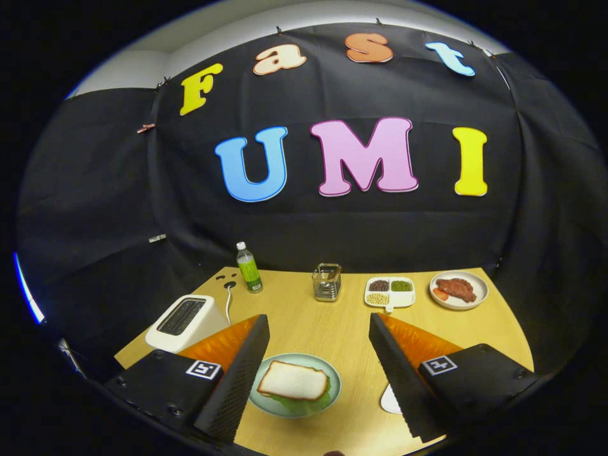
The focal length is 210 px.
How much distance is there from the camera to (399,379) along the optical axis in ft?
0.225

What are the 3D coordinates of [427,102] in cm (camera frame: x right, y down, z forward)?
(42.0, -52.3, 50.5)

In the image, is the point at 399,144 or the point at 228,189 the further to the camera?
the point at 228,189

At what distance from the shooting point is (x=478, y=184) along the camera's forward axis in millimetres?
551

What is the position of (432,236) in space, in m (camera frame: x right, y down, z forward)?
(0.478, 0.033, 0.672)

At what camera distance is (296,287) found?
721 mm

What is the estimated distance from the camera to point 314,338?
0.461 m

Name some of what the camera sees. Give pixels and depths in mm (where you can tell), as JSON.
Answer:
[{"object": "wire holder", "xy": [327, 282]}, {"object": "greens", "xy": [308, 405]}, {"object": "cord", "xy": [229, 297]}, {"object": "pale tray", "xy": [389, 401]}, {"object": "plate", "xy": [264, 402]}, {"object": "toaster", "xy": [187, 322], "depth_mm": 346}]

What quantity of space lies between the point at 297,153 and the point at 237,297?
0.638 metres

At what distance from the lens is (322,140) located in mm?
667

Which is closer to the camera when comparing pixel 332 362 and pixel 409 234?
pixel 332 362

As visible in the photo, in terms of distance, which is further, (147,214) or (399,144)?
(147,214)

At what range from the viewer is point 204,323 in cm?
36.0

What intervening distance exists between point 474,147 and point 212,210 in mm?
1136

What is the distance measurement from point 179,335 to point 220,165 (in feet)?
2.481

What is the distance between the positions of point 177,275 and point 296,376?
1.021m

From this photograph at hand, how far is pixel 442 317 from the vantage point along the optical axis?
0.418 metres

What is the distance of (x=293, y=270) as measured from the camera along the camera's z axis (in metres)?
0.890
